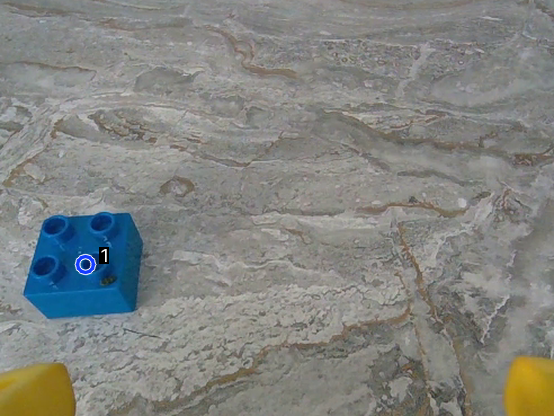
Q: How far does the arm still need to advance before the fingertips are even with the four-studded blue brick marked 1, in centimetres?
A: About 5.5cm.
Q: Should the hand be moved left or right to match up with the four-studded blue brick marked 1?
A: Left.
